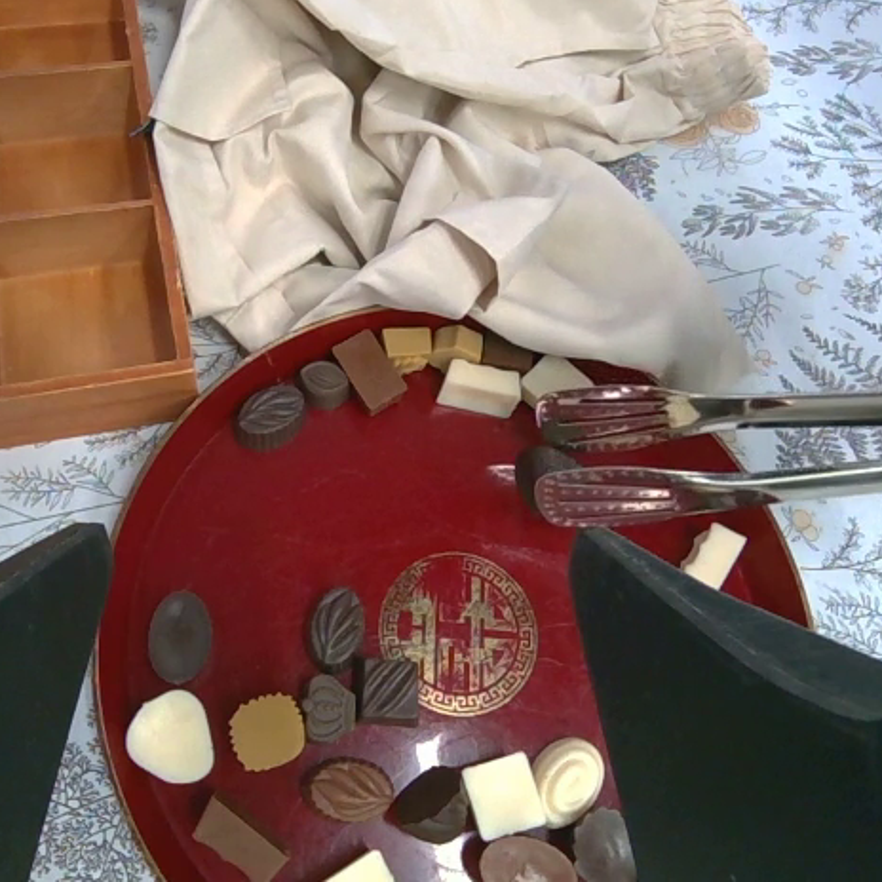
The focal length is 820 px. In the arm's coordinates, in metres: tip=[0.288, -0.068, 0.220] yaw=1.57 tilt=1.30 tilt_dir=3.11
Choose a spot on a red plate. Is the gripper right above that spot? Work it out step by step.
Red plate: at (373, 510)
Where the gripper would land: (296, 685)
Error right in the picture ≈ 0.032 m
Error up in the picture ≈ 0.077 m
Picture right, in the arm's axes = (cos(yaw), sin(yaw)) = (cos(1.57), sin(1.57)) = (0.001, 1.000)
Picture up, in the arm's axes = (-sin(yaw), cos(yaw)) = (-1.000, 0.001)
Move = error right * picture right + error up * picture up = 0.032 * (0.001, 1.000) + 0.077 * (-1.000, 0.001) = (-0.077, 0.032) m
New position = tip + move = (0.288, -0.068) + (-0.077, 0.032) = (0.211, -0.036) m
Distance to move = sqrt((-0.077)^2 + 0.032^2) = 0.083 m
Lined up (within 0.02 m)? 0.083 >= 0.02, so no
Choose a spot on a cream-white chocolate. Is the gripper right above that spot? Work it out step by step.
Cream-white chocolate: at (569, 766)
Where the gripper would land: (296, 685)
Error right in the picture ≈ 0.109 m
Error up in the picture ≈ -0.031 m
Picture right, in the arm's axes = (cos(yaw), sin(yaw)) = (cos(1.57), sin(1.57)) = (0.001, 1.000)
Picture up, in the arm's axes = (-sin(yaw), cos(yaw)) = (-1.000, 0.001)
Move = error right * picture right + error up * picture up = 0.109 * (0.001, 1.000) + (-0.031) * (-1.000, 0.001) = (0.031, 0.109) m
New position = tip + move = (0.288, -0.068) + (0.031, 0.109) = (0.319, 0.041) m
Distance to move = sqrt(0.031^2 + 0.109^2) = 0.113 m
Lined up (within 0.02 m)? 0.113 >= 0.02, so no
